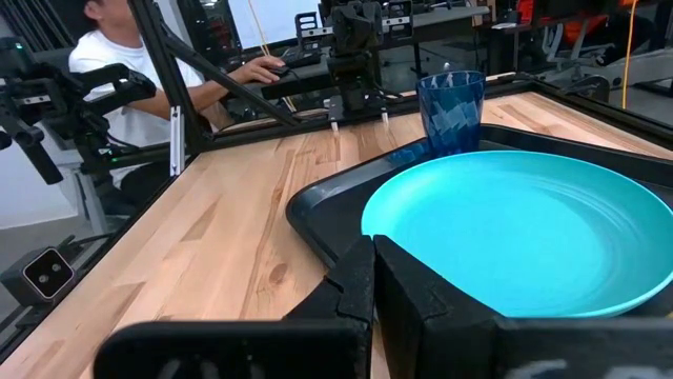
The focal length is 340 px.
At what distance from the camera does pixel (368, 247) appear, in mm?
93 mm
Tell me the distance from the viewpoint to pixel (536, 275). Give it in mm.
278 mm
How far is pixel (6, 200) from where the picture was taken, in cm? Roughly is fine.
259 cm
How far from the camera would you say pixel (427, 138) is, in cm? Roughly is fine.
48 cm
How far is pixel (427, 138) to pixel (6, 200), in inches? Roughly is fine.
135 in
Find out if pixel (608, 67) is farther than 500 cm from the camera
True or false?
false
